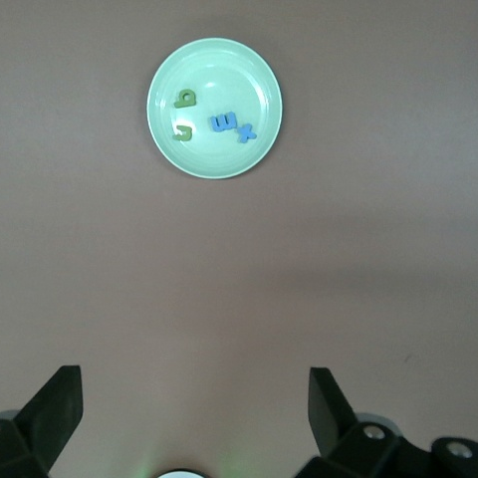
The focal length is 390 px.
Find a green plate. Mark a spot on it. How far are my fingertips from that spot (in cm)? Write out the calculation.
Where the fingertips would meet: pixel (195, 389), depth ~ 16.4 cm
Green plate: pixel (214, 79), depth ~ 57.8 cm
Ahead = object depth - fingertip depth = 57.8 - 16.4 = 41.4 cm
Right of the fingertips ~ 0.3 cm
Down from the fingertips ~ -30.9 cm
Total distance = sqrt(ahead**2 + right**2 + down**2) = sqrt(41.4**2 + 0.3**2 + (-30.9)**2) = 51.7 cm
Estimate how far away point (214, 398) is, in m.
0.68
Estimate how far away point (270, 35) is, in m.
0.57
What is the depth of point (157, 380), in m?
0.68
